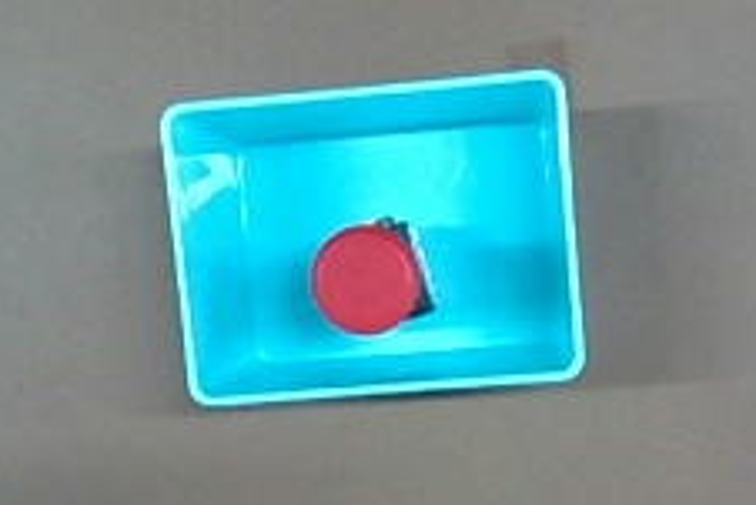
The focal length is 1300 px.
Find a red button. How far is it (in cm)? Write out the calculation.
Location: (366, 275)
Edge pixels: (312, 279), (423, 279)
Apparent size = 423 − 312 = 111 px
Actual size ≈ 3.9 cm
Depth = focal length × actual size ÷ apparent size = 1300 × 3.9 ÷ 111 = 45.7 cm
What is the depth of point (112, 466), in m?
0.55
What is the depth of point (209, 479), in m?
0.55
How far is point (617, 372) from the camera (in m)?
0.53
